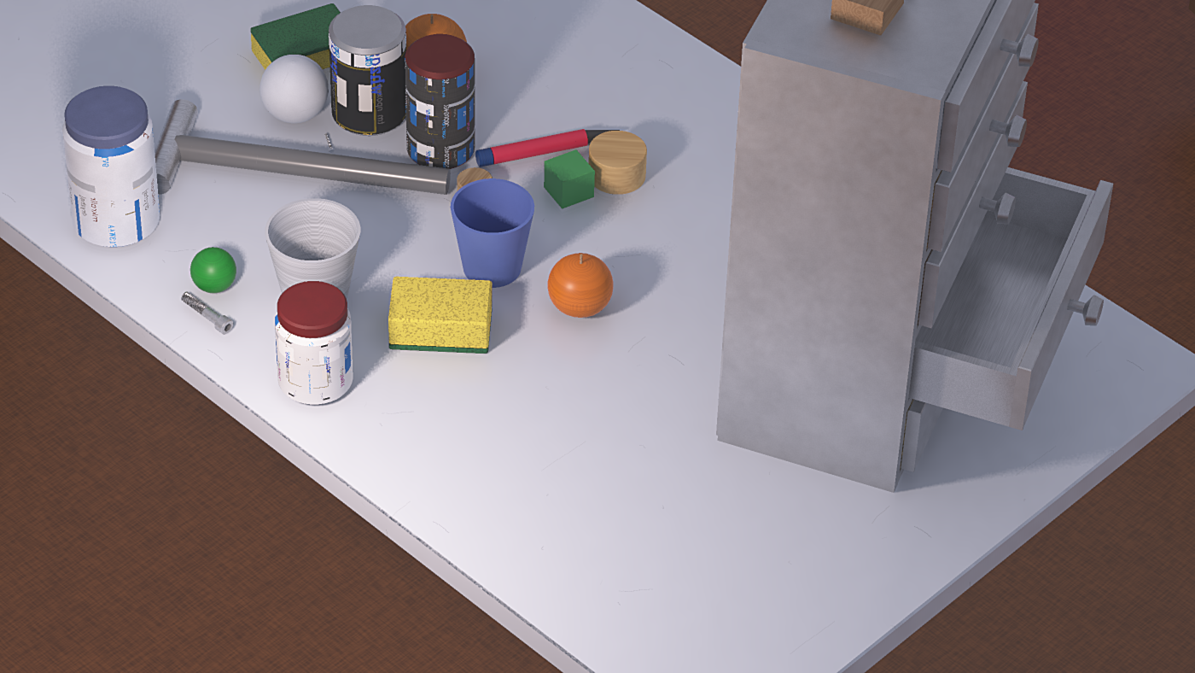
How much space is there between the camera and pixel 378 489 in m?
3.13

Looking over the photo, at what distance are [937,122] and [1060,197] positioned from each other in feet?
1.28

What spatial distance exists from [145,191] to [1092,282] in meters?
1.49

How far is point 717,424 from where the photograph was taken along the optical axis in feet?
10.44

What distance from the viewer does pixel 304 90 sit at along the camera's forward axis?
3.44 metres

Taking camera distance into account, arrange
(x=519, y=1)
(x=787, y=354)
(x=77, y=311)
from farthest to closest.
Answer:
(x=77, y=311)
(x=519, y=1)
(x=787, y=354)

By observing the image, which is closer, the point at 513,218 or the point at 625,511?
the point at 625,511

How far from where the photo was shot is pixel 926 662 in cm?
394.2

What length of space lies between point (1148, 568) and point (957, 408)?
41.14 inches

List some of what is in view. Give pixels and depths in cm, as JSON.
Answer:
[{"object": "jar", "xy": [111, 166], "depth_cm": 327.1}, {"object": "can", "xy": [368, 70], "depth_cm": 340.7}]

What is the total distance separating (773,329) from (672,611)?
0.26 meters

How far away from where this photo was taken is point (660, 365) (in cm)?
325.3

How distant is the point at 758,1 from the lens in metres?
4.77

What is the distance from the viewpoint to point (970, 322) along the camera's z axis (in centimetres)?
315.4

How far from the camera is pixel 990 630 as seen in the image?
13.050 feet

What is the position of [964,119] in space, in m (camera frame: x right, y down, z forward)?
(0.297, -0.176, 2.886)

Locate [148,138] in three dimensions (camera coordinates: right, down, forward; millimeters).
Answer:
(-414, -182, 3282)

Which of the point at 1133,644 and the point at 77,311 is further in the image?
the point at 77,311
